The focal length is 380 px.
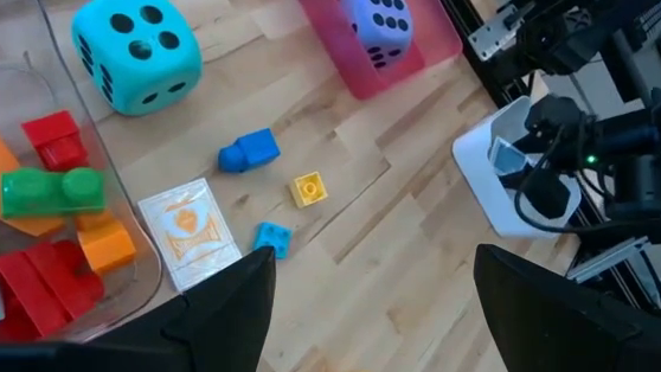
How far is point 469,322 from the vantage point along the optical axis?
532 millimetres

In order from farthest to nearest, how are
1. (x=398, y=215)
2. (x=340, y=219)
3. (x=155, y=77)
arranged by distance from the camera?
1. (x=398, y=215)
2. (x=340, y=219)
3. (x=155, y=77)

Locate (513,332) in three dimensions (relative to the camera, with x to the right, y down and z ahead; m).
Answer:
(0.042, 0.033, 0.085)

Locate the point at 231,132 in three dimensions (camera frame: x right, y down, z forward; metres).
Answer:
(-0.109, -0.060, 0.430)

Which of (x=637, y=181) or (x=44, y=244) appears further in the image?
(x=637, y=181)

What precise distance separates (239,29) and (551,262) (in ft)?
2.04

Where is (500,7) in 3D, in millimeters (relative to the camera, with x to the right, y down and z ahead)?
(333, -349, 741)

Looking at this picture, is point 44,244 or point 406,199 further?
point 406,199

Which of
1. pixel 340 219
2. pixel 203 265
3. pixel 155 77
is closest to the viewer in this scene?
pixel 155 77

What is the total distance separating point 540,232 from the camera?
1.785 ft

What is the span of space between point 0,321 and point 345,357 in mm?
311

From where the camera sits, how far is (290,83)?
481 millimetres

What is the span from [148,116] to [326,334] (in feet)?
0.98

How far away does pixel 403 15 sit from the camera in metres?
0.49

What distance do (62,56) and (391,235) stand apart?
0.40 meters

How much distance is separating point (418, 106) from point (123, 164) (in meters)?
0.41

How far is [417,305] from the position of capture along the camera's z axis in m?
0.49

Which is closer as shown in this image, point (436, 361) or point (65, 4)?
point (65, 4)

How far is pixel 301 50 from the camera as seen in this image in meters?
0.50

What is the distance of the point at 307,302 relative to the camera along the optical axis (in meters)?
0.42

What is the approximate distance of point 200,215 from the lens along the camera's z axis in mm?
376

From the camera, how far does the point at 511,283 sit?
8.5 cm

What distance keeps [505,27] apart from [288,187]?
54.4cm
